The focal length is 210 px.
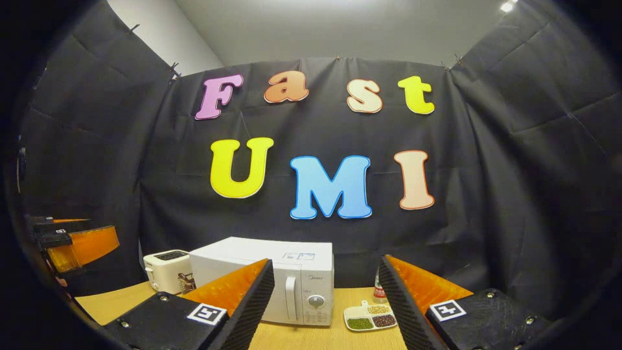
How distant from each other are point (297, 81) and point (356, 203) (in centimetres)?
78.4

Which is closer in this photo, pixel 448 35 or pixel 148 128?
pixel 148 128

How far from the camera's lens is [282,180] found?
925 mm

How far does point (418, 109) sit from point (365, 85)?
32.1 cm

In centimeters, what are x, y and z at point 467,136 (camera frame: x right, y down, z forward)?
(78.4, -22.2, 81.9)

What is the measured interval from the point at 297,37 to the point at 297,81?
1617 millimetres

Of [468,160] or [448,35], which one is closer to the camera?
[468,160]

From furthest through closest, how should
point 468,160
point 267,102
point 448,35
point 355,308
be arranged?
1. point 448,35
2. point 267,102
3. point 468,160
4. point 355,308

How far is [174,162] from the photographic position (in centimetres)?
94.8

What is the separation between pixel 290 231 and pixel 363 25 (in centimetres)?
243.4

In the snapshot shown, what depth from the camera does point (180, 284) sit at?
1.782ft

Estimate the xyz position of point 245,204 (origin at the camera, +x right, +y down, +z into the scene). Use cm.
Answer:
(-29.8, 15.2, 91.0)

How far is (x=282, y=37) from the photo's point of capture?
199.3cm

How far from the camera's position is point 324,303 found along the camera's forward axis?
1.483 ft

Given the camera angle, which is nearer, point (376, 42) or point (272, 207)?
point (272, 207)

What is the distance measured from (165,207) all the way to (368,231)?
39.57 inches

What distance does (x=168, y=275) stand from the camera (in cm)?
52.7

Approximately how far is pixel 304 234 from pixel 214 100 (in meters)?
0.963

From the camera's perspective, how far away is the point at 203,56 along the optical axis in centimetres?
195.4

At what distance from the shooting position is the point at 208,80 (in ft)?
3.587

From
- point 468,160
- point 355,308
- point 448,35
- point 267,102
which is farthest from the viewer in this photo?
point 448,35

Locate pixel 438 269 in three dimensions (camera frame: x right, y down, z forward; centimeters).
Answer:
(58.8, 50.7, 74.5)

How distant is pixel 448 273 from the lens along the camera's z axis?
0.728 m
